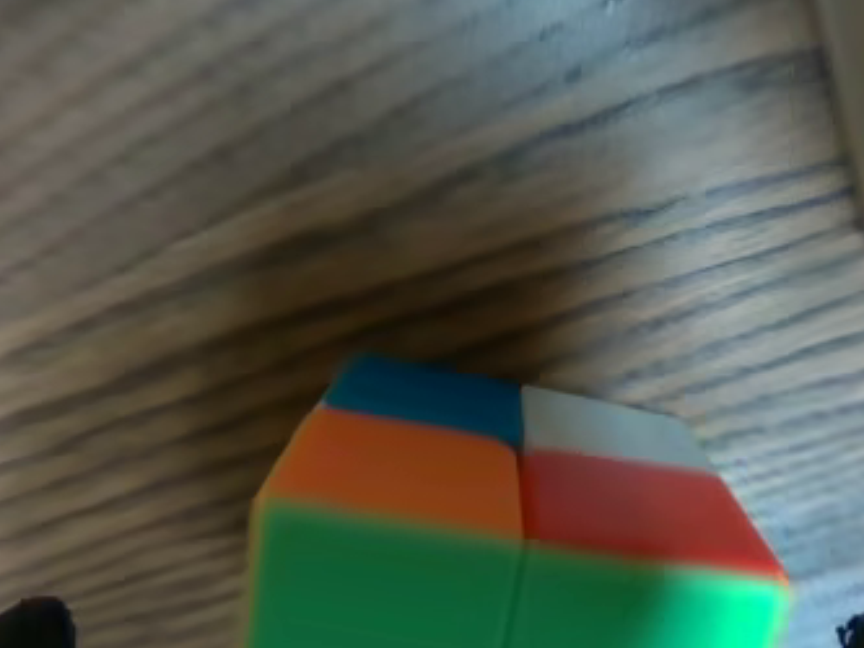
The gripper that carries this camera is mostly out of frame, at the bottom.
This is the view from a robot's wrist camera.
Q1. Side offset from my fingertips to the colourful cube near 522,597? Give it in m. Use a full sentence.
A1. Taken left-right from the claw, the colourful cube near 522,597 is located 0.007 m to the right.

